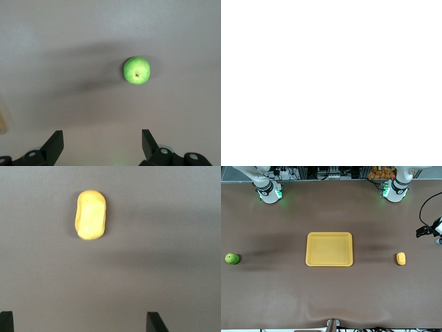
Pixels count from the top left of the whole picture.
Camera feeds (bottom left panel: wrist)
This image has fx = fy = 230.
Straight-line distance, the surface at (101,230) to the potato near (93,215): 32 mm.
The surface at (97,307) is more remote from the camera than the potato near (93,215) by 95 mm.
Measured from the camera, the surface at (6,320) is 135 mm away.
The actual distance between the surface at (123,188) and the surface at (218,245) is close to 227 mm.
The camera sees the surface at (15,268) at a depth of 460 mm.
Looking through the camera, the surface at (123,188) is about 433 mm away.
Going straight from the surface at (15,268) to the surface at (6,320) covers 351 mm.
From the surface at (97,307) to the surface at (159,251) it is 178 mm.
